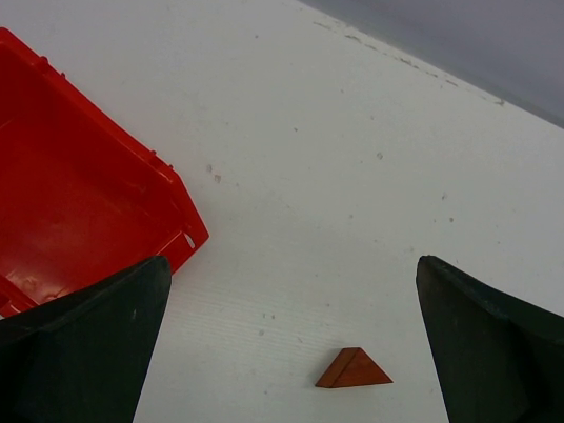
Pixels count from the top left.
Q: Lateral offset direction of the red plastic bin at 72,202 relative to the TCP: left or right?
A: Hmm, left.
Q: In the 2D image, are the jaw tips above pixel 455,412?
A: Yes.
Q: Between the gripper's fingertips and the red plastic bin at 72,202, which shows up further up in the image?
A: The red plastic bin at 72,202 is further up in the image.
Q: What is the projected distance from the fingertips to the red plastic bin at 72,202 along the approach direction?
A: Estimated 13.4 centimetres.
